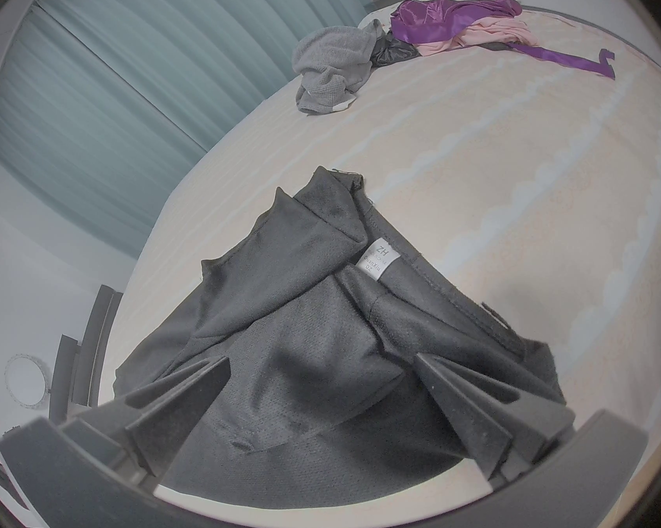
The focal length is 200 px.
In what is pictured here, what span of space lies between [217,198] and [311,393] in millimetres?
406

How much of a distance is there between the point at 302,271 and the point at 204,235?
10.37 inches

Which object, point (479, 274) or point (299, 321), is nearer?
point (479, 274)

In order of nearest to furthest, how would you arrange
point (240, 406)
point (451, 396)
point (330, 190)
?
1. point (451, 396)
2. point (240, 406)
3. point (330, 190)

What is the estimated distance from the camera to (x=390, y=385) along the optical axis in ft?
0.279

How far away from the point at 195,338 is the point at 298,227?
0.490 ft

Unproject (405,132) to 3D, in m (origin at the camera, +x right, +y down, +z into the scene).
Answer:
(0.075, -0.128, 0.172)

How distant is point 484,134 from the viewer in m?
0.125

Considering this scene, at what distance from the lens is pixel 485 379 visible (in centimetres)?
5.8

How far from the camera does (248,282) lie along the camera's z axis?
0.173m

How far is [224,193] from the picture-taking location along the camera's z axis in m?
0.357

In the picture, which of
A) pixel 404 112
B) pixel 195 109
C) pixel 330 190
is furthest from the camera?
pixel 195 109

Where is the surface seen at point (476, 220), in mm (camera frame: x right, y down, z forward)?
(89, -25, 107)

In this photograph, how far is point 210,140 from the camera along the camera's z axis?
115.9cm

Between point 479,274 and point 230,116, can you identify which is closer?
point 479,274

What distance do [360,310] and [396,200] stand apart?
3.37 inches

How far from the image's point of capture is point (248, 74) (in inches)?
35.96

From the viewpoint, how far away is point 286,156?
27.8cm

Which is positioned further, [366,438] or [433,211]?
[433,211]

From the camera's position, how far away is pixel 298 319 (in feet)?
0.432

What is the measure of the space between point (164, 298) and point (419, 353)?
1.315 feet

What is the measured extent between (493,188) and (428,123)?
0.104 m

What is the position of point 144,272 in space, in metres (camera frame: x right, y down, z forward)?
(-0.607, 0.034, 0.507)
